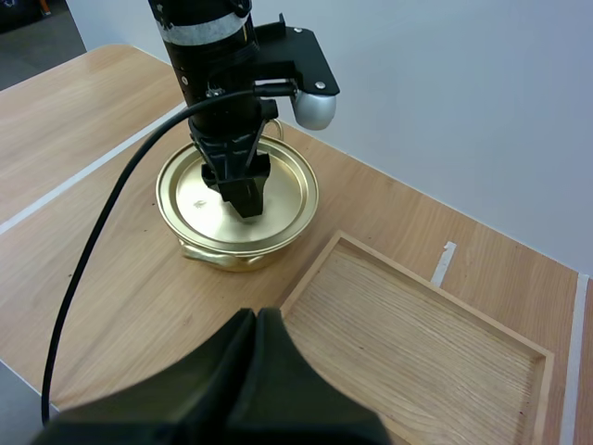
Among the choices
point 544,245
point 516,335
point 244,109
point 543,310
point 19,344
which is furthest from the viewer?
point 544,245

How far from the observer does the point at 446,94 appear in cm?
40.1

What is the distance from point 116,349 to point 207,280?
10.9cm

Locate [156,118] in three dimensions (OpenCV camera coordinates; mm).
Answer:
(-216, -163, 540)

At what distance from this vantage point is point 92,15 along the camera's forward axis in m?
0.648

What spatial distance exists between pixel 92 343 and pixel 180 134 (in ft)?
1.015

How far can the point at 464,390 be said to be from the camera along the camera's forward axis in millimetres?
350

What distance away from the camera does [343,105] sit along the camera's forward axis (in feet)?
1.597

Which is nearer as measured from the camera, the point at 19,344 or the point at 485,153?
the point at 19,344

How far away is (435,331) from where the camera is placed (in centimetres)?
38.2

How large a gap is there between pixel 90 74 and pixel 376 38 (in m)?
0.469

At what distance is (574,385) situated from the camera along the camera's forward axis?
0.374 meters

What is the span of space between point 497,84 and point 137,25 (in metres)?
0.565

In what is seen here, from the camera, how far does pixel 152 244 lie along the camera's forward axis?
0.414 metres

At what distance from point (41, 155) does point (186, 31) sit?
0.380 m

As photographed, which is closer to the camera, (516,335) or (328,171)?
(516,335)

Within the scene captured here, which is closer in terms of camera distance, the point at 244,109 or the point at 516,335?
the point at 244,109

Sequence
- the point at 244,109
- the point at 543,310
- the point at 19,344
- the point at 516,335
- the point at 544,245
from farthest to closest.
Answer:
the point at 544,245, the point at 543,310, the point at 516,335, the point at 19,344, the point at 244,109

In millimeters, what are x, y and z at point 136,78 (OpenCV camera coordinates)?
(-270, -246, 592)

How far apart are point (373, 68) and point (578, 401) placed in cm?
42.2

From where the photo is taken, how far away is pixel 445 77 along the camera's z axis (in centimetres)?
38.9

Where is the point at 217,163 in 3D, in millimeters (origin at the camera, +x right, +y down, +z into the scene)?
(-61, -47, 268)

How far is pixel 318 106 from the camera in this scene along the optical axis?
0.776 feet
